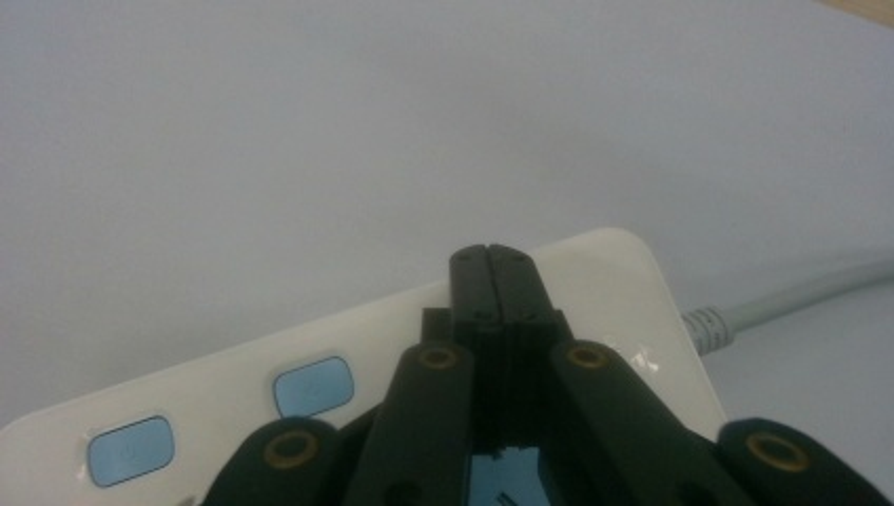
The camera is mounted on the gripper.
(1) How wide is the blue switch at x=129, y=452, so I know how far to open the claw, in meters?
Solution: Just about 0.011 m.
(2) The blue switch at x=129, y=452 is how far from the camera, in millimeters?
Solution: The blue switch at x=129, y=452 sits about 103 mm away.
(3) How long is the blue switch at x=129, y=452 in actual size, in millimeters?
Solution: Probably 18 mm.
